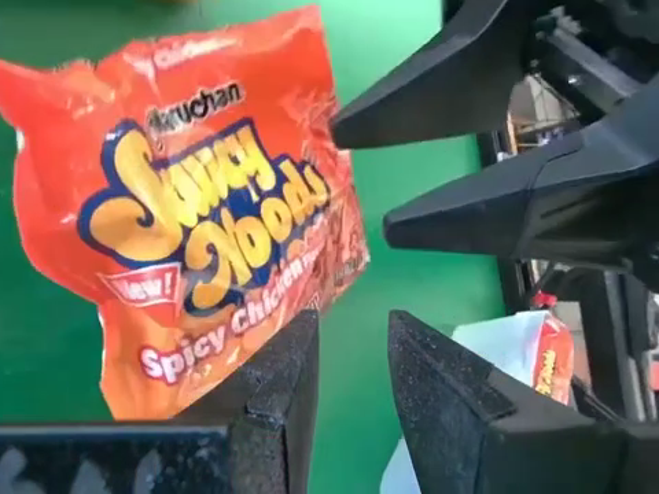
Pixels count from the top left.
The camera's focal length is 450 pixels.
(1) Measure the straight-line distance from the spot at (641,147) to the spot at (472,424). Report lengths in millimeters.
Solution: Somewhere around 74 mm.
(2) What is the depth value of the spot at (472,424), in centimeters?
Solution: Around 6.3 cm.
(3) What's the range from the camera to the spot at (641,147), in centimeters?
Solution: Close to 9.7 cm.
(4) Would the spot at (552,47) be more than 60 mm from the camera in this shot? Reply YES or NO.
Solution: YES.
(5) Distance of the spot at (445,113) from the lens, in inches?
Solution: The camera is 5.8 in from the spot at (445,113).
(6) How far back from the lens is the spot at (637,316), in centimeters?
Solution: It's roughly 74.9 cm from the lens.
